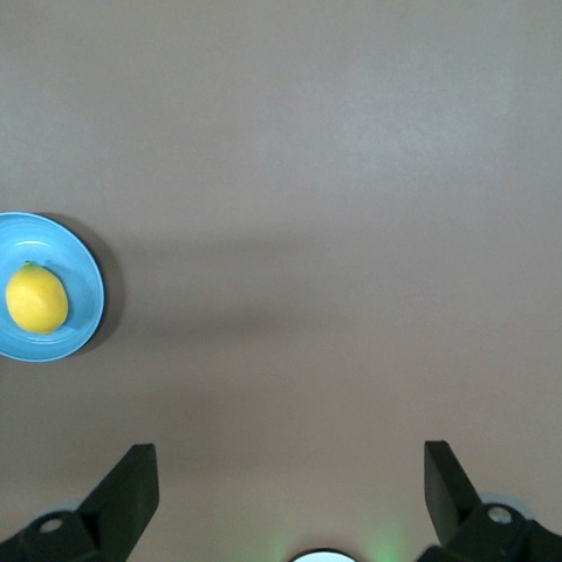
Input: Report the depth value at the lemon located at x=34, y=293. Report lengths in cm. Number only.
Output: 54.5
Input: Report the depth value at the blue plate located at x=6, y=240. Report lengths in cm. Number only.
Output: 57.8
Input: Give your best guess for how wide the lemon located at x=34, y=293 is. Report lengths in cm. Number only.
Output: 8.1
